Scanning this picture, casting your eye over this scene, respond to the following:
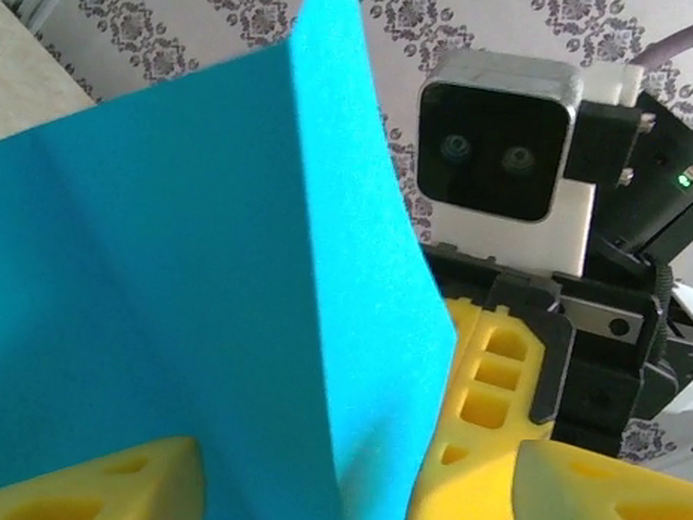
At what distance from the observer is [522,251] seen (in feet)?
0.647

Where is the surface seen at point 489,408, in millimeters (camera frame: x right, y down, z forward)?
(36, 37, 145)

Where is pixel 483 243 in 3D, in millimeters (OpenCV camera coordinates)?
(47, -6, 201)

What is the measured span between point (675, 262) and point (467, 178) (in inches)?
24.84

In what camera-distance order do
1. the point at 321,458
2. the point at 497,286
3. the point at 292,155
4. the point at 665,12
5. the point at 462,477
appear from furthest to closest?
the point at 665,12
the point at 497,286
the point at 462,477
the point at 321,458
the point at 292,155

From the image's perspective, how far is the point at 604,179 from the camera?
6.51 inches

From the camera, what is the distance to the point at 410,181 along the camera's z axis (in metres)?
0.720

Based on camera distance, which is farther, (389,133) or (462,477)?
(389,133)

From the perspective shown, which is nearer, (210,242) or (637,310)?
(210,242)

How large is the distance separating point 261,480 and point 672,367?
25.7cm

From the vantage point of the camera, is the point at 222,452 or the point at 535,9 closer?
the point at 222,452

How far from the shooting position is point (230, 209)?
0.078 meters

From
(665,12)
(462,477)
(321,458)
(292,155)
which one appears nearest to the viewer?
(292,155)

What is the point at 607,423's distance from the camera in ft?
0.613

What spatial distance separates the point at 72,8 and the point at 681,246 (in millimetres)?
780

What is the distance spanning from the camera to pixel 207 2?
2.345 feet

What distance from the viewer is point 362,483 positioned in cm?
10.4

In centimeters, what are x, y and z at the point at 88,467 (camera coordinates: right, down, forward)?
(-3.5, 2.8, 8.0)

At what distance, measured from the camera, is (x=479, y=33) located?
657mm

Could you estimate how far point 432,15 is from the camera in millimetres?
660

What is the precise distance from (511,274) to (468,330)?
1.16 inches

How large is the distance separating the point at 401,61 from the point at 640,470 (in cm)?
65.8

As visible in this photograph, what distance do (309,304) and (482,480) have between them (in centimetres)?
7.3
